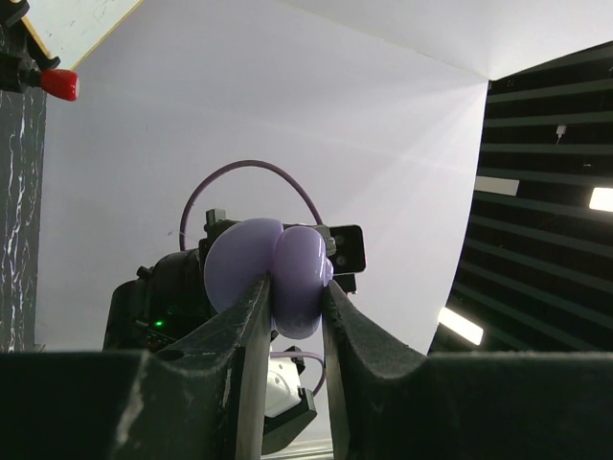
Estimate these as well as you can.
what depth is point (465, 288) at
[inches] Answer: 91.4 inches.
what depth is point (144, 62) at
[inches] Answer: 26.4 inches.
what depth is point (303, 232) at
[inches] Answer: 5.7 inches.
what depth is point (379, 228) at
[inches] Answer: 35.2 inches.
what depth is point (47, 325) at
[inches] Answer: 27.8 inches.
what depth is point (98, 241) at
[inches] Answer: 27.7 inches.
